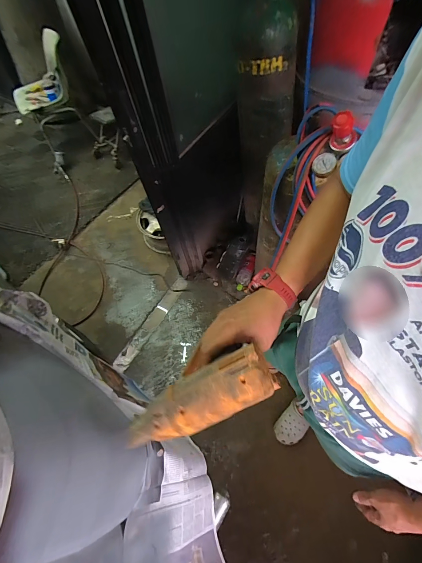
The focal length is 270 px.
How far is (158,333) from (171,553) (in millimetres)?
1046

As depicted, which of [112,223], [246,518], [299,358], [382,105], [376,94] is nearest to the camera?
[382,105]

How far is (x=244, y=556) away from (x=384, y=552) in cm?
52.6

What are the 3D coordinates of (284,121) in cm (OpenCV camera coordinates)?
(29.7, -65.0, 109.8)

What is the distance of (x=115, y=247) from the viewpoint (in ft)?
6.229

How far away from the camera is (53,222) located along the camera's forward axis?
2.006 meters

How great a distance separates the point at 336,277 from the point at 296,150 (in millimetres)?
643

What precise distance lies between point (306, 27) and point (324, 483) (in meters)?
1.732

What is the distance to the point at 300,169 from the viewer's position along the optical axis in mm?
851

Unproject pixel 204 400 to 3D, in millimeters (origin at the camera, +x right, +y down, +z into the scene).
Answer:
(-9, 153, 351)

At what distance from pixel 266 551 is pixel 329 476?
1.239 feet

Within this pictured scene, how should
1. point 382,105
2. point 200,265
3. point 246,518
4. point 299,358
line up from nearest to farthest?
point 382,105 → point 299,358 → point 246,518 → point 200,265

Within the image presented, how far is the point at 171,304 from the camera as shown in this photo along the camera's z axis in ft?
5.400

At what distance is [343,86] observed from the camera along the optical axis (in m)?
0.921

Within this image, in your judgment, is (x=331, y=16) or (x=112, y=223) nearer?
(x=331, y=16)

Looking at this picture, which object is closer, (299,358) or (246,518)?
(299,358)

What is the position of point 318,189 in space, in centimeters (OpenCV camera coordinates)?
(35.6, -30.6, 89.8)

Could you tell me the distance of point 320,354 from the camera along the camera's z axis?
379 millimetres

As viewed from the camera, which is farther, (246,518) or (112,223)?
(112,223)

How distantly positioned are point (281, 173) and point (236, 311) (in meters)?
0.643

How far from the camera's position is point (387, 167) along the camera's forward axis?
25.4 cm

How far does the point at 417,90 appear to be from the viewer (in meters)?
0.222

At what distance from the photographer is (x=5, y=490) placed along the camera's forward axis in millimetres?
263
